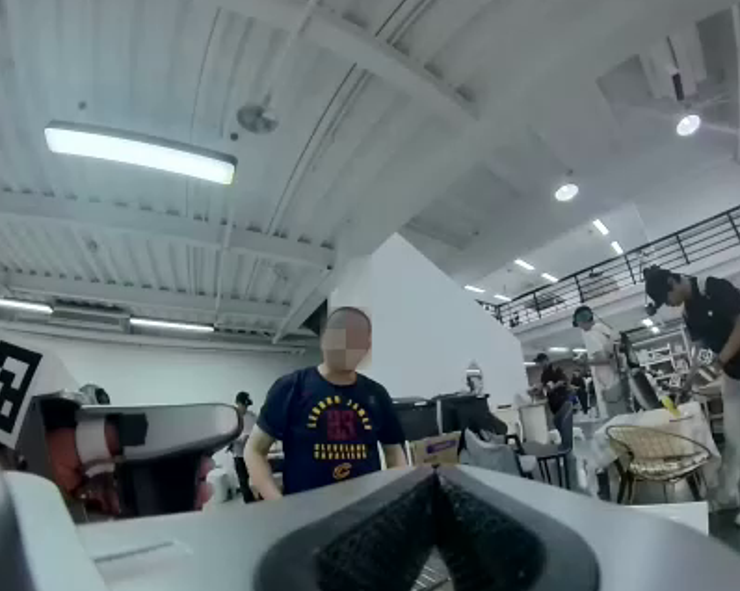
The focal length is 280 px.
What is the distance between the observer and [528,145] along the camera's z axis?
4840 mm

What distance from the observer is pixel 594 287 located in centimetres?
528.1

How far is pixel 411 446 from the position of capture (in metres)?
1.995

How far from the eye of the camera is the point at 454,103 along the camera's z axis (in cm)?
129.8

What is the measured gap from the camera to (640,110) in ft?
10.557

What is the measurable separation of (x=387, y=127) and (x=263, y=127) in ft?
2.443

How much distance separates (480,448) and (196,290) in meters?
3.864

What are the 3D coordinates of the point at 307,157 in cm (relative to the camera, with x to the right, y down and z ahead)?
(-43.8, -92.1, 184.1)

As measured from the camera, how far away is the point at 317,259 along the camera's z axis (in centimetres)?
280.6

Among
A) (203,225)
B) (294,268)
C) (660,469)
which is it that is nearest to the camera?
(660,469)

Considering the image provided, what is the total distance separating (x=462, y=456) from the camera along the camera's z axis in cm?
177.2

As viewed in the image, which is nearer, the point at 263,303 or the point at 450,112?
the point at 450,112

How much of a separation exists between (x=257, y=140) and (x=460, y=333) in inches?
138.32

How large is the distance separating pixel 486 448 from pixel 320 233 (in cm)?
230.3

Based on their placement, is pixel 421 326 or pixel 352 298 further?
pixel 421 326

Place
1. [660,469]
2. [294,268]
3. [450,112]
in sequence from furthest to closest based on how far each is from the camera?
[294,268], [450,112], [660,469]

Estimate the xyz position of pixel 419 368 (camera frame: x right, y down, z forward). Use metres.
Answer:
(0.580, 0.891, 3.274)

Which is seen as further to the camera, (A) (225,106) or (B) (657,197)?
(B) (657,197)

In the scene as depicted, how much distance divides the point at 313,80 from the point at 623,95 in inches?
218.63

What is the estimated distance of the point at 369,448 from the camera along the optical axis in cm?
94.1

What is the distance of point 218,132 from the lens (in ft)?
5.346

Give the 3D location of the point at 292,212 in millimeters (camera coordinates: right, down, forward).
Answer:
(-664, -700, 2407)

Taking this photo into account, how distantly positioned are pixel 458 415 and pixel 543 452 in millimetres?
1034
